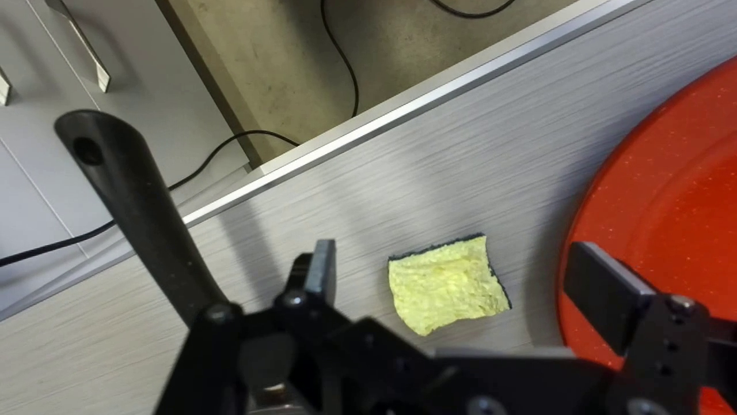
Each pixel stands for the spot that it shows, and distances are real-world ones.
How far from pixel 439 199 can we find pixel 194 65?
1.182 metres

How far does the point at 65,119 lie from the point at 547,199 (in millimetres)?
248

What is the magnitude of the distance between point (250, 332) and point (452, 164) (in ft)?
0.553

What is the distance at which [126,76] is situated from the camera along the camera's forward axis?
3.000ft

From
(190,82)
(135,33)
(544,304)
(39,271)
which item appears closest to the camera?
(544,304)

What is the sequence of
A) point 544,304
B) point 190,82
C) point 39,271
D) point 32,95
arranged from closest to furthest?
1. point 544,304
2. point 39,271
3. point 32,95
4. point 190,82

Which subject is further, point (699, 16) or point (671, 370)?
point (699, 16)

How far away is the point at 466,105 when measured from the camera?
0.763ft

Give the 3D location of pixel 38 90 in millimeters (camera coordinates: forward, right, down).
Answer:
(686, -533, -190)

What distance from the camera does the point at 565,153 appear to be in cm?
23.2

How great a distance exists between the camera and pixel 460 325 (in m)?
0.285

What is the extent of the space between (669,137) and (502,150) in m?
0.076

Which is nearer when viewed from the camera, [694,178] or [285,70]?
[694,178]

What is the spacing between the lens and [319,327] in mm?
104

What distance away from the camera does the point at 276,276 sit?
0.297 m

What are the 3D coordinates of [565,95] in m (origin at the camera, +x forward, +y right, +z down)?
(0.222, 0.104, -0.059)

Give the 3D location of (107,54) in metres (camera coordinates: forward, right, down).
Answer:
(0.882, -0.542, -0.321)

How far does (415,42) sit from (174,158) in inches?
26.38

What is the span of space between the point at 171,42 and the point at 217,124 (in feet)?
0.790

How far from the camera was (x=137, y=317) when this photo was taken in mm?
334

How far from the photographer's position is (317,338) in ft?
0.326

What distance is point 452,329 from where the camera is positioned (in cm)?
28.7

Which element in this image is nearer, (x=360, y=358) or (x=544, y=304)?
(x=360, y=358)
